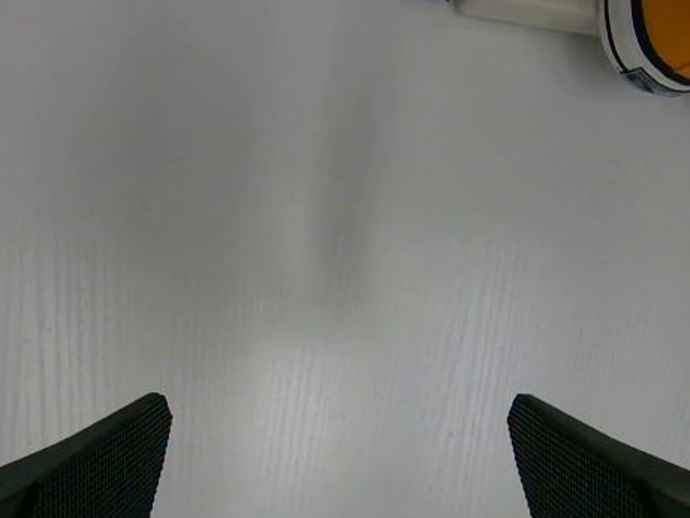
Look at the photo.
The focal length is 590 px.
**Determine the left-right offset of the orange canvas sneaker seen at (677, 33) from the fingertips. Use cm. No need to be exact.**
right by 13 cm

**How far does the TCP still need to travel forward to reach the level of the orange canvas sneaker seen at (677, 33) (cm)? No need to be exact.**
about 16 cm

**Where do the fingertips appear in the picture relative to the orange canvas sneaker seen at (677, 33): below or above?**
below

